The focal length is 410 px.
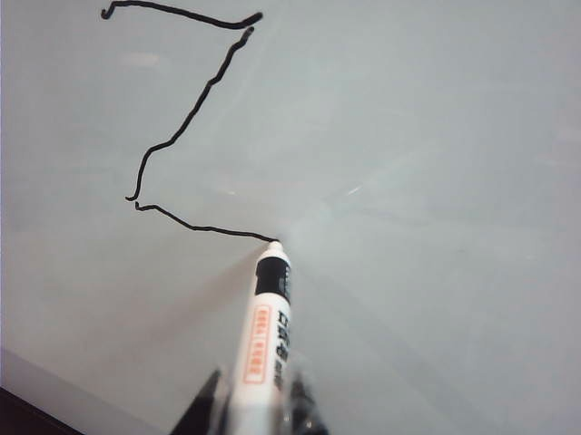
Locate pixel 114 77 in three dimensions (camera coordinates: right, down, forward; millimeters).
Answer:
(-87, -67, 201)

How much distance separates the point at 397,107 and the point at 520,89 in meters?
0.039

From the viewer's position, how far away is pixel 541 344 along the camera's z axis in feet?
0.531

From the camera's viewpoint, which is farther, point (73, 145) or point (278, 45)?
point (73, 145)

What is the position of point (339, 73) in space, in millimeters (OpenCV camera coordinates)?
(17, -54, 156)

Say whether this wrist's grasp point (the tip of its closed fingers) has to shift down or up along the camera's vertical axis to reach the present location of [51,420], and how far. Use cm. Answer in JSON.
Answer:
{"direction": "down", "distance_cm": 17.0}

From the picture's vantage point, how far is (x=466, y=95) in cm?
14.1

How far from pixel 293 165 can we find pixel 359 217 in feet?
0.119

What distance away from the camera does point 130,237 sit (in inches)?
9.55

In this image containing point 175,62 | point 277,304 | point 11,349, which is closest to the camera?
point 277,304

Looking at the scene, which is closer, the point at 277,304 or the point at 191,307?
the point at 277,304

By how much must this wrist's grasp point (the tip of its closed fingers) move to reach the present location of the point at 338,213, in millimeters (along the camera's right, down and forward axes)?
(27, -38, 81)

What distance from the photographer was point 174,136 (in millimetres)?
199

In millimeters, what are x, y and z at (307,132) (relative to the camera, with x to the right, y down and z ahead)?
(5, -34, 170)

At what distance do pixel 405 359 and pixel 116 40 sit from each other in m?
0.198

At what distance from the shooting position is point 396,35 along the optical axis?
0.469ft

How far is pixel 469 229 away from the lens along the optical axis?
0.509 feet

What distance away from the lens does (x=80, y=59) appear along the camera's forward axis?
205mm

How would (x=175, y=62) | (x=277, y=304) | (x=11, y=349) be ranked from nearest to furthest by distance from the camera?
1. (x=277, y=304)
2. (x=175, y=62)
3. (x=11, y=349)

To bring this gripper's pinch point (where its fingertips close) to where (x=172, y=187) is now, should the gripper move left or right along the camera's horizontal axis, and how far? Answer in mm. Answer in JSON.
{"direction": "left", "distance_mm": 55}

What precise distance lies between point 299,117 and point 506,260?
97 millimetres

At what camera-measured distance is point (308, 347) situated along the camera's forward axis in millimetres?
213

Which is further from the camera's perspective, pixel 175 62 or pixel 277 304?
pixel 175 62

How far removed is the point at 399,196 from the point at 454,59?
0.170ft

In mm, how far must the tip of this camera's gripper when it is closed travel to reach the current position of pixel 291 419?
17

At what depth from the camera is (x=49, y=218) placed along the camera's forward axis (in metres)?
0.267

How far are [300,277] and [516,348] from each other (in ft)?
0.310
